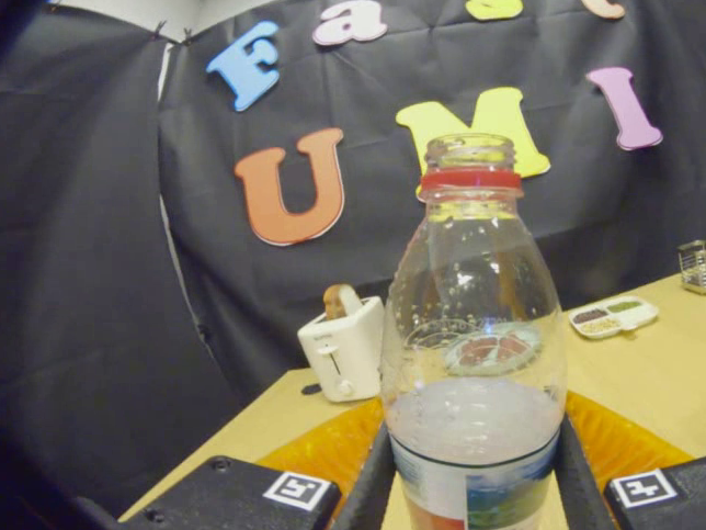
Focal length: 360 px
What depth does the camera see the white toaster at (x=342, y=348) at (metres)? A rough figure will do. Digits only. 0.58
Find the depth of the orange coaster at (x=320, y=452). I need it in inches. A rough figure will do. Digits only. 4
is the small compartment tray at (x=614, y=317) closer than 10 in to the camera No
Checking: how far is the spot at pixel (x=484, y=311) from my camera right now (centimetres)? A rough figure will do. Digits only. 9
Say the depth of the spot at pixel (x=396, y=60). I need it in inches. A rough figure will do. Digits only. 34
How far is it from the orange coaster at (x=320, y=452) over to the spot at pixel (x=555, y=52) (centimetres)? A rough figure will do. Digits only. 113
